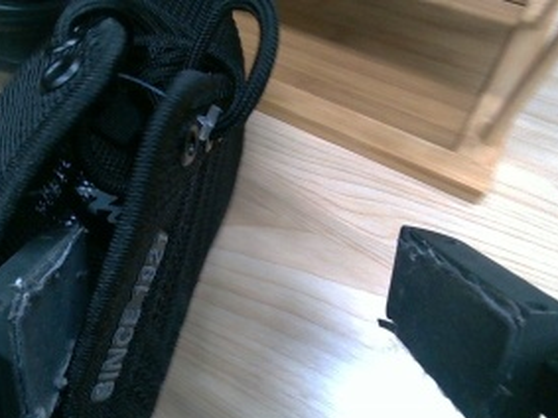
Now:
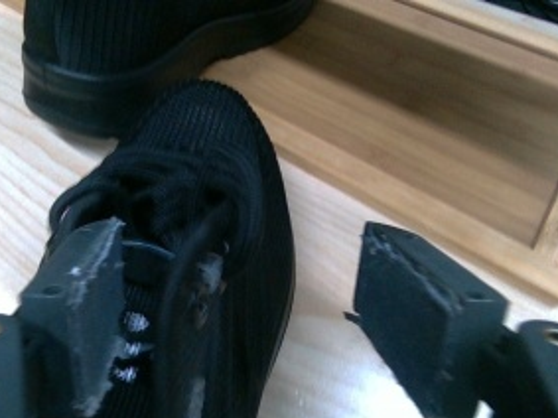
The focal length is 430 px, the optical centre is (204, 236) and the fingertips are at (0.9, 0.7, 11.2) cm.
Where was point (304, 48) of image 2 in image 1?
out of view
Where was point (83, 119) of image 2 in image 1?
[6, 54]
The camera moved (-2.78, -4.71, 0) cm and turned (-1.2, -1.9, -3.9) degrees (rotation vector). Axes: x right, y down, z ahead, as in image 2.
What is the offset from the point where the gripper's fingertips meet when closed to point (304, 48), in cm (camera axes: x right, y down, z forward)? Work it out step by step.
Match in image 1: out of view, so can't triangulate
Estimated depth ≈ 31.9 cm
Right of the camera = (x − centre x) × depth ÷ focal length = (304 − 204) × 31.9 ÷ 430 = 7.4 cm
Down from the camera = (y − centre y) × depth ÷ focal length = (48 − 236) × 31.9 ÷ 430 = -13.9 cm
From the fingertips = (right, down, depth) − fingertips = (7.4, -13.9, 31.9) − (0.9, 0.7, 11.2) = (6.5, -14.6, 20.7) cm
Would the fingertips close on that exact spot? no
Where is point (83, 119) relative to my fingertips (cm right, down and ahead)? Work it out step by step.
Match in image 1: (6, 54)
Lens distortion: small
With the camera's turn undone = (6, 54) rotated by (1.2, 1.9, 3.9) degrees = (34, 33)
Shift in y = 33 − 119 = -86 px
Pixels from centre = 33 − 236 = -203 px
Depth = (focal length × move down − pixels from centre × move ahead) ÷ shift = (430 × (-4.71) − (-203) × 0) ÷ (-86) = (-2025.3 − 0) ÷ (-86) = -2025.3 ÷ (-86) = 23.6 cm
Right of the camera = (x − centre x) × depth ÷ focal length = (83 − 204) × 23.6 ÷ 430 = -6.6 cm
Down from the camera = (y − centre y) × depth ÷ focal length = (119 − 236) × 23.6 ÷ 430 = -6.4 cm
From the fingertips = (right, down, depth) − fingertips = (-6.6, -6.4, 23.6) − (0.9, 0.7, 11.2) = (-7.5, -7.1, 12.4) cm
Would the fingertips close on that exact spot? no
